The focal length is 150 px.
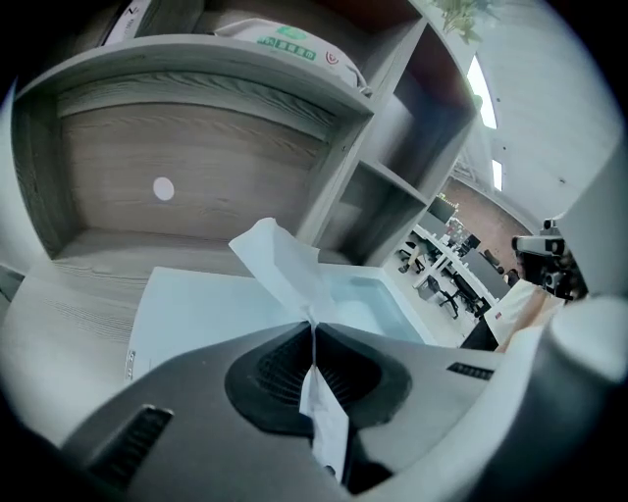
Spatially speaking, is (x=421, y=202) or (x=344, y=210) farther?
(x=344, y=210)

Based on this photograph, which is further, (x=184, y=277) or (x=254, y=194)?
(x=254, y=194)

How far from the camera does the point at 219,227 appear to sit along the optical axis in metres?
0.32

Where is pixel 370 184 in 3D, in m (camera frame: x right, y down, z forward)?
(0.159, -0.187, 0.374)

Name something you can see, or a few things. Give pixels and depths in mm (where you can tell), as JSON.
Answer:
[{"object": "box", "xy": [195, 308], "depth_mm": 191}, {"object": "paper", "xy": [279, 264]}]

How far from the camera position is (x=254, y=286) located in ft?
0.89

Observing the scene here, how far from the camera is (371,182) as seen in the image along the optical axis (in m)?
0.37

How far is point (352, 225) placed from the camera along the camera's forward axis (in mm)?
454

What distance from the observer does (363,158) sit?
0.19m

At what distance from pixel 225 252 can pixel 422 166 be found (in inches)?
21.29

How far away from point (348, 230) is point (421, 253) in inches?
99.24

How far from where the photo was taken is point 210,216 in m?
0.29

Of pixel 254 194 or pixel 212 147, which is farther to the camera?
pixel 254 194

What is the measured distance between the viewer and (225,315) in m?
0.21

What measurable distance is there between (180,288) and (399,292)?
1.584 ft

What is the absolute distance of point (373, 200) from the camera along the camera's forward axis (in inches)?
16.20

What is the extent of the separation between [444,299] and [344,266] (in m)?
3.06

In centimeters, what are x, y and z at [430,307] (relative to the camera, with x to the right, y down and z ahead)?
(179.7, 84.5, 184.3)
